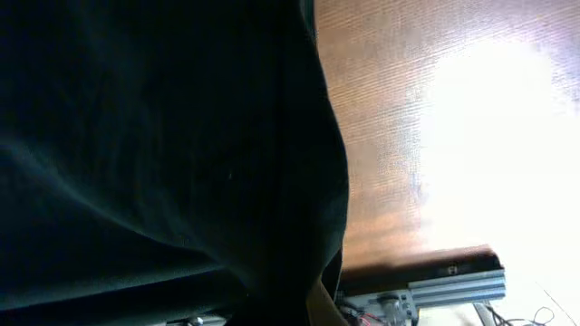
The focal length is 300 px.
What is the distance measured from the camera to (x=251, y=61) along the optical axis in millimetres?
198

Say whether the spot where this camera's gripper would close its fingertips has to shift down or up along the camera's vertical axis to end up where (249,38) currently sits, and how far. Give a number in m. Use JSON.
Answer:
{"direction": "up", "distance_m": 0.116}

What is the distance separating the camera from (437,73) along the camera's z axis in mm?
227

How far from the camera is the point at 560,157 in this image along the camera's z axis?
0.26 m

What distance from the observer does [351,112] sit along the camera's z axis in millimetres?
251

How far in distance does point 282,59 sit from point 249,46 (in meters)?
0.02

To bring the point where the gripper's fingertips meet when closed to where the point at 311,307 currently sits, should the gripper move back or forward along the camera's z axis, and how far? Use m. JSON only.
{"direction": "back", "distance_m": 0.035}

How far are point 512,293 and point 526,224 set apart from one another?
127 millimetres

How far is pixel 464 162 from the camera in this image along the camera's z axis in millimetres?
269

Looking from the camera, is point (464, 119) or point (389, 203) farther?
point (389, 203)

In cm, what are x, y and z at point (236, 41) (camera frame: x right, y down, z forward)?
(-3.3, -8.0, 19.4)

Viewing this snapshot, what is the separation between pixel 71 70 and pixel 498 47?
0.31 metres

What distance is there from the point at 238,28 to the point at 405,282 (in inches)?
13.36

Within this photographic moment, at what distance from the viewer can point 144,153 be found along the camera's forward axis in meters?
0.22

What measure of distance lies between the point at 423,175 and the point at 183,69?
23.0cm

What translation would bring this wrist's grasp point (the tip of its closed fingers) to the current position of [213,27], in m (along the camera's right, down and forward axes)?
(-0.048, -0.123, 0.098)

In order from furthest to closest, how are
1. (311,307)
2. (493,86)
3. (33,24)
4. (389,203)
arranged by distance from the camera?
(389,203), (493,86), (33,24), (311,307)

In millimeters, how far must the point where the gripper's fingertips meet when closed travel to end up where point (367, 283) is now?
327

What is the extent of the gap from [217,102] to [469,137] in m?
0.21

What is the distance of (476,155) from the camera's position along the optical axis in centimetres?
26.3

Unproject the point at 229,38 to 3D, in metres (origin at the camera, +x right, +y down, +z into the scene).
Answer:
(-0.038, -0.082, 0.195)

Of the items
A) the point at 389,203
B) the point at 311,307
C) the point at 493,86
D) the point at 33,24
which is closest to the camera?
the point at 311,307

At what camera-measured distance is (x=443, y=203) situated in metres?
0.30

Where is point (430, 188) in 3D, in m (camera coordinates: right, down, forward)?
(0.141, 0.027, 0.289)

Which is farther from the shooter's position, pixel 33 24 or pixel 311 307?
pixel 33 24

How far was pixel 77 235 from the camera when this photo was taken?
9.64 inches

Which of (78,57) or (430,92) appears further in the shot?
(430,92)
